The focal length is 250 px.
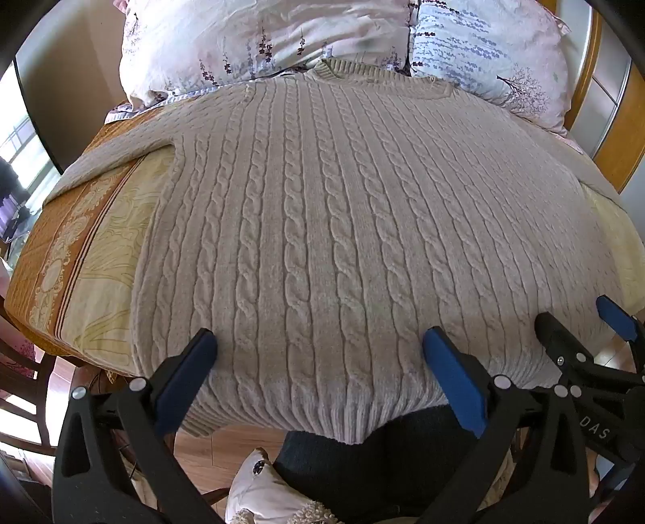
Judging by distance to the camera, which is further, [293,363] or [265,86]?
[265,86]

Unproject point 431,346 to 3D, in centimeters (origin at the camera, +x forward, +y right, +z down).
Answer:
(9.9, 4.9, 3.7)

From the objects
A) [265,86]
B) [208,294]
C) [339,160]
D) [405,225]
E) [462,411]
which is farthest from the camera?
[265,86]

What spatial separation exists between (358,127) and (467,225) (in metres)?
0.139

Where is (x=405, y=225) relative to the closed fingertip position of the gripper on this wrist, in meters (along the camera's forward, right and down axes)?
(0.013, 0.051, -0.058)

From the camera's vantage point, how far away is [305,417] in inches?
4.07

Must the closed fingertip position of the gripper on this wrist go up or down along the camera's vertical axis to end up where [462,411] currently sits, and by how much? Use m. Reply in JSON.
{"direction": "down", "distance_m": 0.018}

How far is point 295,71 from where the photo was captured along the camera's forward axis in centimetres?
31.2

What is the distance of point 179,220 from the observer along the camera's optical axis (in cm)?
14.5

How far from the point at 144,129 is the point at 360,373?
0.404 metres

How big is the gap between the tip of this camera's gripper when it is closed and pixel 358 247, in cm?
4.9

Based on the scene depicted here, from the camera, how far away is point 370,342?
0.109 metres

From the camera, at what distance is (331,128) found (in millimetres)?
206

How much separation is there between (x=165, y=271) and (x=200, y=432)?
97 mm

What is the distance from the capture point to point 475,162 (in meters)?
0.187

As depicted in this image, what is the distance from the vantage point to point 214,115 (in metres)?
0.234

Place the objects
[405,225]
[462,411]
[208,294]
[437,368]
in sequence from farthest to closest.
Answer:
[405,225]
[208,294]
[437,368]
[462,411]

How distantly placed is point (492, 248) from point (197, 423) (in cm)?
20.9

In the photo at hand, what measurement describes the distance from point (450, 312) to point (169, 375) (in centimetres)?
13.1

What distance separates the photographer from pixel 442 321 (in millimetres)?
113

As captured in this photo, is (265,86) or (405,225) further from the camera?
(265,86)

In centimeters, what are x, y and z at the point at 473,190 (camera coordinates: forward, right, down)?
(16.4, 12.1, -5.8)

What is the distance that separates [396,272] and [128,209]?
0.720ft

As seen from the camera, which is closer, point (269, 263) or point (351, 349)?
point (351, 349)

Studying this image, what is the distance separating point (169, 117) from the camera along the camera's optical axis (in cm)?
25.8

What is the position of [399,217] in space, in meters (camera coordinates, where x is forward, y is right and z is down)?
(0.147, 0.048, -0.029)

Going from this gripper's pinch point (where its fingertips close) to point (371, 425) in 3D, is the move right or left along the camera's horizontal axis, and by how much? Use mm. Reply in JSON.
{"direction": "right", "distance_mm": 25}
